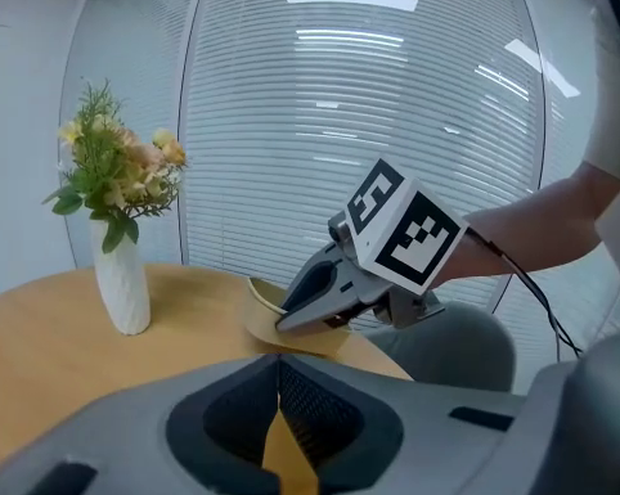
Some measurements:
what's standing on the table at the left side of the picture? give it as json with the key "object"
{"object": "vase of flowers"}
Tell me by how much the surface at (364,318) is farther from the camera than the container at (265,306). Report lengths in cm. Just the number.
39.4
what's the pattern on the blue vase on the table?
the vase is white, not blue
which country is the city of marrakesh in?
marrakesh is in morocco.
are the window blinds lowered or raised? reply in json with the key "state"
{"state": "lowered"}
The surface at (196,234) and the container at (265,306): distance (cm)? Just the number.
54.9
